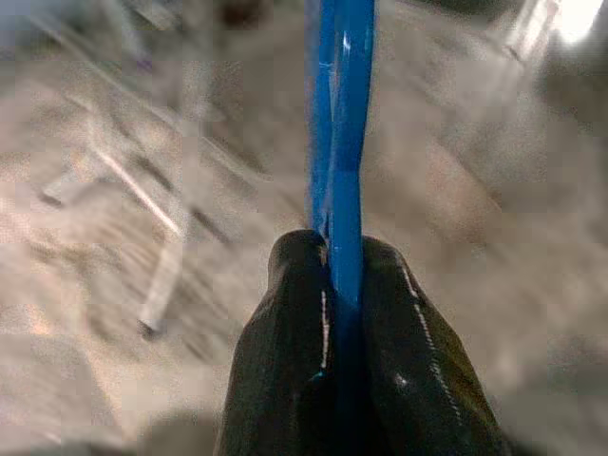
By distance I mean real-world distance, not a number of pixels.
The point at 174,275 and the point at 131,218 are 24 cm apart.
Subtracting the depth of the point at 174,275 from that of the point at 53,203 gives 16 cm.
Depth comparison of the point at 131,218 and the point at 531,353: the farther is the point at 131,218.
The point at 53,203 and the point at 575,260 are 143 cm apart.
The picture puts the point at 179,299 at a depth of 92 cm.
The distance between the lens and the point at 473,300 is 90 cm.
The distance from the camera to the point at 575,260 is 96 cm.
